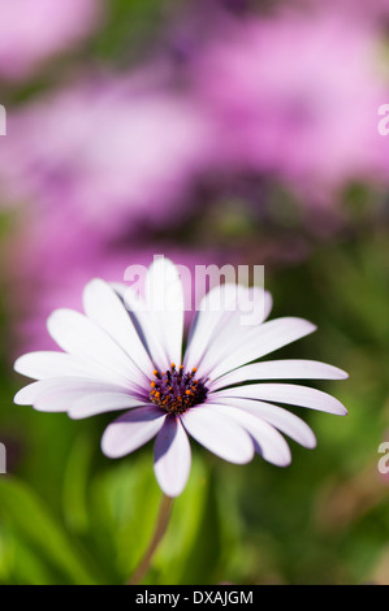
[INFO] the dark purple disc florets width estimate: 0.011 meters
[INFO] the dark purple disc florets observed depth: 0.244 meters
[INFO] the green blurred stem at (154,541) depth (from camera): 0.249 meters
[INFO] the white petal at (281,372) span: 0.025 meters
[INFO] distance the white daisy flower at (178,378) to the green blurred stem at (154,541): 0.032 meters
[INFO] est. length of the white daisy flower at (178,378): 0.062 meters
[INFO] distance from camera to the white petal at (281,372): 0.239 meters
